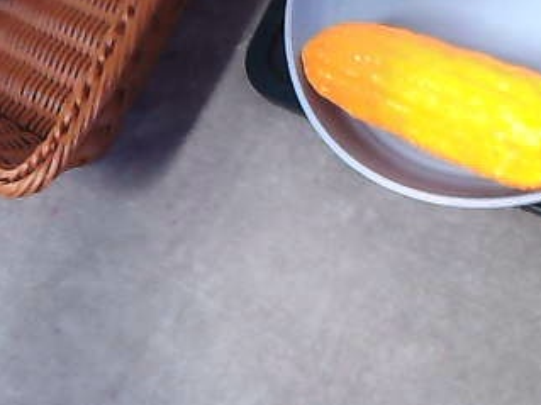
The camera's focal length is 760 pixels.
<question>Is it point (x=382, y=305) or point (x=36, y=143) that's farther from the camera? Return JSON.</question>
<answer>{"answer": "point (x=36, y=143)"}</answer>
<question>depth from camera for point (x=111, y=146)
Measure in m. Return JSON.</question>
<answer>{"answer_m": 0.435}</answer>
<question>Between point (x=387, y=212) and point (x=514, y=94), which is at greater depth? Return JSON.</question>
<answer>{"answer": "point (x=387, y=212)"}</answer>
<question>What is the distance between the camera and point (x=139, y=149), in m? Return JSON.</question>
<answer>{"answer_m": 0.427}</answer>
